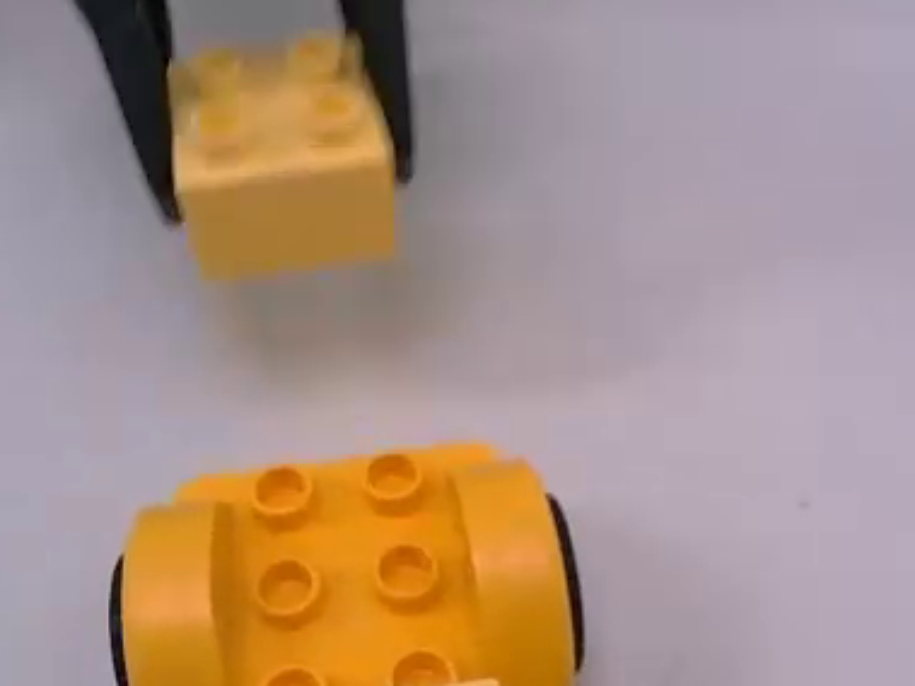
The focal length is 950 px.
The estimated width of the yellow plastic block located at <283, 158> is 3 centimeters.
From where the picture was taken, the yellow plastic block located at <283, 158> is about 14 centimeters away.
